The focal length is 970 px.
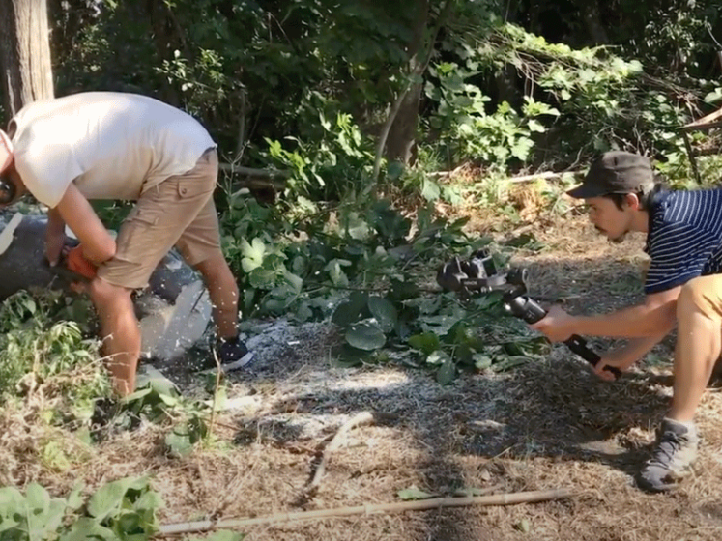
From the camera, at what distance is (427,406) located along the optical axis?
3602 millimetres

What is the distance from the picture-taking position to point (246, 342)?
4.30m

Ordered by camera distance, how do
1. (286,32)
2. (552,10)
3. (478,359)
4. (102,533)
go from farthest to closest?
(552,10) → (286,32) → (478,359) → (102,533)

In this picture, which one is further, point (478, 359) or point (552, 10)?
point (552, 10)

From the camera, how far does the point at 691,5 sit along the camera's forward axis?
9485 mm

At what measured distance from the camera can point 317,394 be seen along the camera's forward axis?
12.3 ft

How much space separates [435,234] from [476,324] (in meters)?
1.42

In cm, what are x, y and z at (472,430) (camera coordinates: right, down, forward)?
(39, 56, 341)

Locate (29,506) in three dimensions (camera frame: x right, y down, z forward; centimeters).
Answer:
(-90, 64, 266)

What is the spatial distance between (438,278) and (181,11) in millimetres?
4902

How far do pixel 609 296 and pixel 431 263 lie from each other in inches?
39.3

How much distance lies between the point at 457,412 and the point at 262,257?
67.8 inches

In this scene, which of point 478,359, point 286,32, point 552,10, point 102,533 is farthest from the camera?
point 552,10

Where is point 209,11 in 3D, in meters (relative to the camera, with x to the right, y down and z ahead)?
(-1.12, -1.91, 7.18)

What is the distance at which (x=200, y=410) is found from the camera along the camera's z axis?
346cm

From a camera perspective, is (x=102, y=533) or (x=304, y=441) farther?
(x=304, y=441)

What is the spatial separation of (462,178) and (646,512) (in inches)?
186

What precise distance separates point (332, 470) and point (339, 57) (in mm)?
4411

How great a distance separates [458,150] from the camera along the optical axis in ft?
25.0

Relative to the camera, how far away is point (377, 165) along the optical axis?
22.5 ft

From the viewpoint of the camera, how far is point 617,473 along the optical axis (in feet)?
10.2

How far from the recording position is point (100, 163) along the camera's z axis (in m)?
3.22

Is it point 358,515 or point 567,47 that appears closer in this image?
point 358,515
